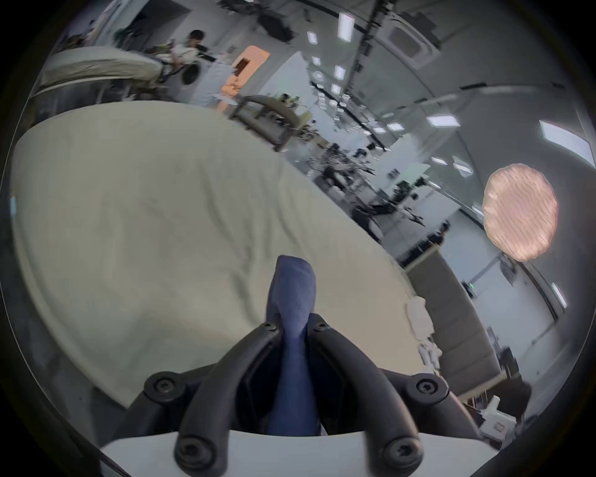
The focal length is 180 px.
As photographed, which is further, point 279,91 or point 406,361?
point 279,91

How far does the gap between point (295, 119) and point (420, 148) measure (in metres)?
5.650

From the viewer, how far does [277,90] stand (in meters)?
5.560

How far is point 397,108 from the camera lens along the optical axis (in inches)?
214.77

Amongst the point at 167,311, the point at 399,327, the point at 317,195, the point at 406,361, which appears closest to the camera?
the point at 167,311

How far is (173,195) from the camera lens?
0.957 feet

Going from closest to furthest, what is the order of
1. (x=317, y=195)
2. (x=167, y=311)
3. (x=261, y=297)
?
(x=167, y=311), (x=261, y=297), (x=317, y=195)

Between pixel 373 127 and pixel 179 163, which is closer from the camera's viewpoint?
pixel 179 163

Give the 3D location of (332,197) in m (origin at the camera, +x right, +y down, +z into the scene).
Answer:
(0.720, -0.873, 3.560)

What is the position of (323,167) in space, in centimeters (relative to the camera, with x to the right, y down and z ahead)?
(75.5, -214.4, 495.8)

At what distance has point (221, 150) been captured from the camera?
0.545 metres

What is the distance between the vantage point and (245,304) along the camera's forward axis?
0.859 feet

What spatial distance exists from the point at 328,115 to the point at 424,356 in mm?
8285

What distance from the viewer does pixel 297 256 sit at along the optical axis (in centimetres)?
44.4

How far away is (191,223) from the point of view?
28.6cm

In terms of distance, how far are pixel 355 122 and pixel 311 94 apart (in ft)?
7.471

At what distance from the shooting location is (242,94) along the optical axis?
16.821ft

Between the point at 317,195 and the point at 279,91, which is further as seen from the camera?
the point at 279,91

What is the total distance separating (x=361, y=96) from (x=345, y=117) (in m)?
1.388

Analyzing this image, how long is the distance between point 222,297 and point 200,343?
81mm

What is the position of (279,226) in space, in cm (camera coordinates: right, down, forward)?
(-5.1, -3.3, 47.6)

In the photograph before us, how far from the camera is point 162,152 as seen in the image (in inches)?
13.24

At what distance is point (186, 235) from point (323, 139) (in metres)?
7.819
